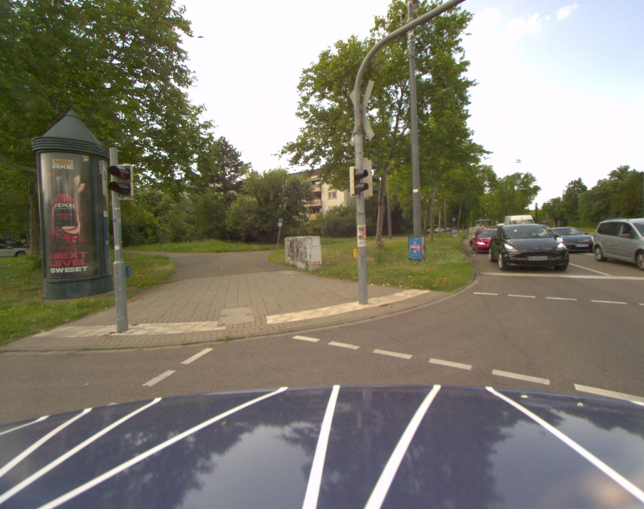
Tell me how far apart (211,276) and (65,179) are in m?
6.22

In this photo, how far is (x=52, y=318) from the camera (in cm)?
679

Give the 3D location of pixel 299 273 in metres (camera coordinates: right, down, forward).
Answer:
(-0.92, 0.77, 12.70)

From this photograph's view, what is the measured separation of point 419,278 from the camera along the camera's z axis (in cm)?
903

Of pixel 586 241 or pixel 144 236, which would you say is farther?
pixel 144 236

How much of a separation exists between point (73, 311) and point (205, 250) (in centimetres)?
1989

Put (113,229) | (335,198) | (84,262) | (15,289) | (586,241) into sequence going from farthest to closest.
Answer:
(335,198) → (586,241) → (15,289) → (84,262) → (113,229)

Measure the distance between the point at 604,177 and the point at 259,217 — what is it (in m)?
67.9

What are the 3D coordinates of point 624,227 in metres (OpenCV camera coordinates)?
(10.36, -0.93, 9.60)

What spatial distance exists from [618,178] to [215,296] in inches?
2916

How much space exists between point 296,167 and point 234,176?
33.1 metres

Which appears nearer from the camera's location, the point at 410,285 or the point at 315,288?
the point at 410,285

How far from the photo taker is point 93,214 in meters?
8.78

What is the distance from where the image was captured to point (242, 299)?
27.4 feet

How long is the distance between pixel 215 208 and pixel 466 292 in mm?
33079

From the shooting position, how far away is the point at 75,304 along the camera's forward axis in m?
8.53

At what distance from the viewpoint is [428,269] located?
10511mm

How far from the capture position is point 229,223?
32.7 metres

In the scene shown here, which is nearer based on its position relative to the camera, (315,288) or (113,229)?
(113,229)

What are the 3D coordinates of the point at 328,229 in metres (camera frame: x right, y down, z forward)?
(0.99, -3.76, 44.06)

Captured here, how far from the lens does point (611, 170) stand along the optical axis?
52529 millimetres

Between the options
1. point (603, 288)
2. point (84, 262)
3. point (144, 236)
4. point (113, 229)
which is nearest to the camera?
point (113, 229)

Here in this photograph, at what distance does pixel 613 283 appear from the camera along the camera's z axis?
25.3 feet
